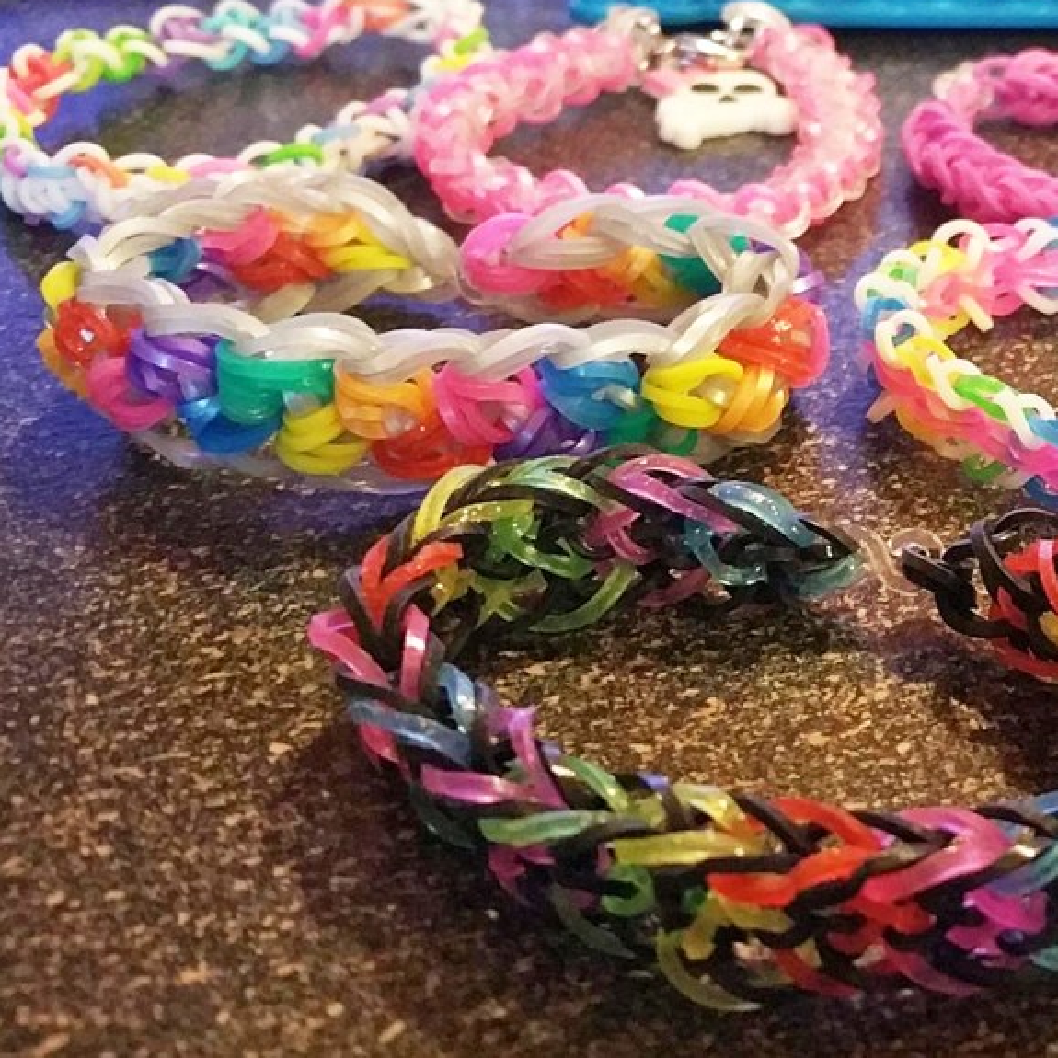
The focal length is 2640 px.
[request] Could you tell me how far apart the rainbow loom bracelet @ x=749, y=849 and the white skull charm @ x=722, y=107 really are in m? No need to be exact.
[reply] 0.12
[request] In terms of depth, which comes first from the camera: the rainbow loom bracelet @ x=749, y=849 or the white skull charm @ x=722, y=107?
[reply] rainbow loom bracelet
